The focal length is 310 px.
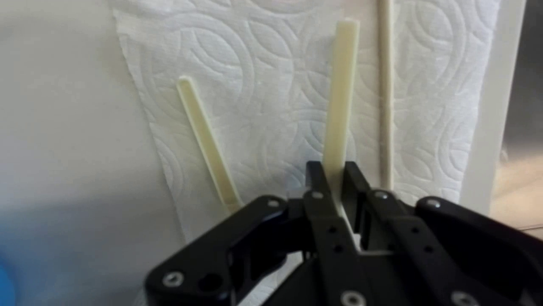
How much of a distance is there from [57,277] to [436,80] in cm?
29.1

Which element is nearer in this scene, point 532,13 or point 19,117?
point 532,13

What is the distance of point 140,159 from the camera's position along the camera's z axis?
186 mm

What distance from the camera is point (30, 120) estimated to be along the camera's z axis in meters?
0.17

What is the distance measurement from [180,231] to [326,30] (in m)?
0.16

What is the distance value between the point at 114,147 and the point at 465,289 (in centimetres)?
17.9

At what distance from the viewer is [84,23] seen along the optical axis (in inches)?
5.86

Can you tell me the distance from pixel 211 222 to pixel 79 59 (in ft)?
0.40

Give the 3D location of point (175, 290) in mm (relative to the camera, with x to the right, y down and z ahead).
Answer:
(-25, 35, 80)

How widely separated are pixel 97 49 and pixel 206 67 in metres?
0.05

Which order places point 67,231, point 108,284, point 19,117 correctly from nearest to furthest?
point 19,117, point 67,231, point 108,284

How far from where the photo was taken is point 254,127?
0.17 m

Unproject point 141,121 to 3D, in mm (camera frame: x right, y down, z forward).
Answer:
(-73, -18, 174)

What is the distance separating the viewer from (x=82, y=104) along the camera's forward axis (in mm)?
169

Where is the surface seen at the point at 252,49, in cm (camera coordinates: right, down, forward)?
(-1.0, -5.2, 15.4)

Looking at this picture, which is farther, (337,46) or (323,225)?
(337,46)

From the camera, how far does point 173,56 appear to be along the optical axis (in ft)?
0.51

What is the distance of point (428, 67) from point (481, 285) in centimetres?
11.7

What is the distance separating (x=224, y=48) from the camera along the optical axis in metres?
0.15

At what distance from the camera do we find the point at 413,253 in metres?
0.09

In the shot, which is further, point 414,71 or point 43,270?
point 43,270

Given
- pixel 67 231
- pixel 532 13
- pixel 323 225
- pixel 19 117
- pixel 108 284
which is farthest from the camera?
pixel 108 284

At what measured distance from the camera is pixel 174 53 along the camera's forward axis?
0.505 feet
